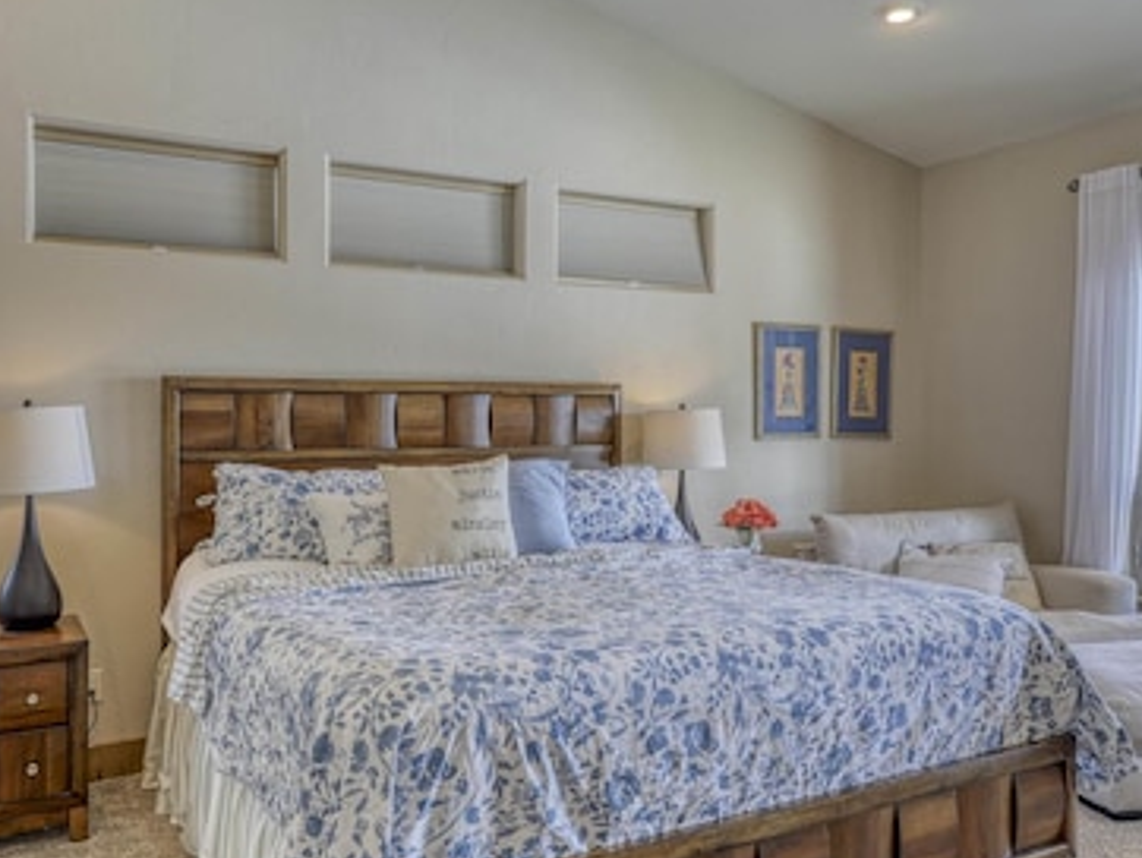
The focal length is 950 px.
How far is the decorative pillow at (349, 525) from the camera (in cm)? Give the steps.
Edges: (312, 520), (390, 520)
Physical span ≈ 26.5 cm
Apparent span = 390 - 312 = 78 px
Distance = focal length · physical span / apparent span = 950 · 26.5 / 78 = 322.8 cm
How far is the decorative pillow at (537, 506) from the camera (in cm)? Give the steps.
Edges: (535, 458), (544, 554)
Physical span ≈ 35.2 cm
Apparent span = √((544 - 535)² + (554 - 458)²) = 96 px
Distance = focal length · physical span / apparent span = 950 · 35.2 / 96 = 348.3 cm
